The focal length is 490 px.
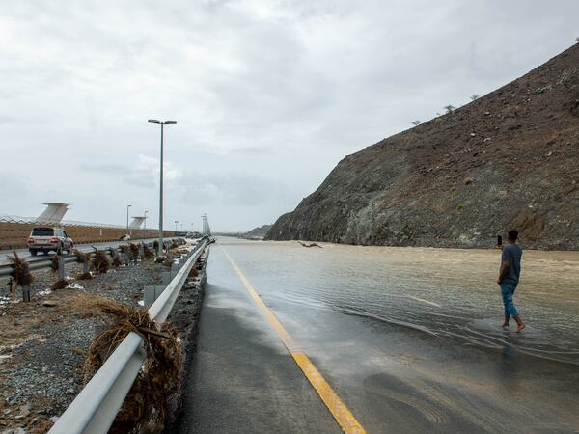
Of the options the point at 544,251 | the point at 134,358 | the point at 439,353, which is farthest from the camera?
the point at 544,251

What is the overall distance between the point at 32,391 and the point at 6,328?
3.70 m

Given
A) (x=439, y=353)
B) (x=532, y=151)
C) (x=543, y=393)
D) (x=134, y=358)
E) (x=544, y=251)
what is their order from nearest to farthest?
(x=134, y=358), (x=543, y=393), (x=439, y=353), (x=544, y=251), (x=532, y=151)

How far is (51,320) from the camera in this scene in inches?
340

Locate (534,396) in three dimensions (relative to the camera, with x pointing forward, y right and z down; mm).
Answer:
(4567, 2382, 1752)

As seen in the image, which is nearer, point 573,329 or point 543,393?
point 543,393

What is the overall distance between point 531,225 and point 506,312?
31723mm

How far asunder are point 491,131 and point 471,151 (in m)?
4.18

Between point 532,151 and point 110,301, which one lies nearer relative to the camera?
point 110,301

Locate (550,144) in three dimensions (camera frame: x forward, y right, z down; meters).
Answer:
(43.30, 23.76, -6.64)

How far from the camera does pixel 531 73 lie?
64.0m

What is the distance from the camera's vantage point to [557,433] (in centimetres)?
368

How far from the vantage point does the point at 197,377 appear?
210 inches

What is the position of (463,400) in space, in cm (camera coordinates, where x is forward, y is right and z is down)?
(446, 164, 173)

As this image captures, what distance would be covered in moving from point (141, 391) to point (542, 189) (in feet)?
133

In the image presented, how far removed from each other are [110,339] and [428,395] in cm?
292

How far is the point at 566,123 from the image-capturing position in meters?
45.5

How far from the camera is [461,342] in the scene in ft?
22.5

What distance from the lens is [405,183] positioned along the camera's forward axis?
188 feet

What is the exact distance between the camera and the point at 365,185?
6598 centimetres

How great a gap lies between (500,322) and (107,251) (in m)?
16.5

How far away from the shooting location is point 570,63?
5957cm

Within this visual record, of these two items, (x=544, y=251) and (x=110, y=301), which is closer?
(x=110, y=301)
